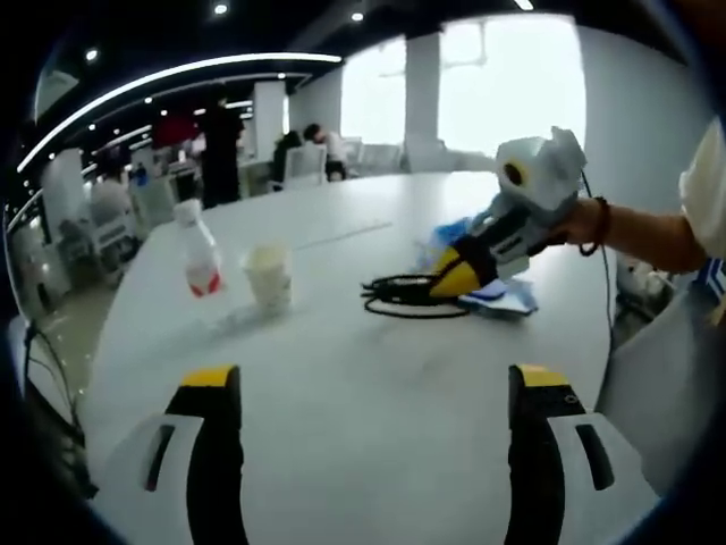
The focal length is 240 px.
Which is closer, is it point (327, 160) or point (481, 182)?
point (481, 182)

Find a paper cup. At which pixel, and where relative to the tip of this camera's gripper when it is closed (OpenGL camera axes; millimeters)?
(269, 273), offset (-124, 43, -153)

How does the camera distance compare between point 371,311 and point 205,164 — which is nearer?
point 371,311

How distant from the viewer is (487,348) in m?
0.264

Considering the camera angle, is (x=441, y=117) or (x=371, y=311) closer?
(x=371, y=311)

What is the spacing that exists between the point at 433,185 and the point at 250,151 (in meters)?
5.161

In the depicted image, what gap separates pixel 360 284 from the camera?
15.13 inches

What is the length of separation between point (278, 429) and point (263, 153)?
18.240 feet

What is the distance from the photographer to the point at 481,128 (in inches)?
79.90

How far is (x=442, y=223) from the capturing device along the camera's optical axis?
2.091 ft

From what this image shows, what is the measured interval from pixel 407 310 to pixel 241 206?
80.6cm

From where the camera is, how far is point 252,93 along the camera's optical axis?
392.5 centimetres

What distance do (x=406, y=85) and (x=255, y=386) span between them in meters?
3.465

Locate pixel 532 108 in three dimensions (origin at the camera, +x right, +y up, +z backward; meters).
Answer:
(1.480, 1.464, -1.486)

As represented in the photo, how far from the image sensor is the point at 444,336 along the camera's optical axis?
284 mm

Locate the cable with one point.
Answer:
(401,300)

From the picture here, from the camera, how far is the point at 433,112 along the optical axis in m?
2.406

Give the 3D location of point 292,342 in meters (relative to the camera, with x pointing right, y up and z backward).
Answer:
(-0.098, -0.092, -0.273)

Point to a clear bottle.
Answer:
(200, 249)

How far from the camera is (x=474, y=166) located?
223.0 cm
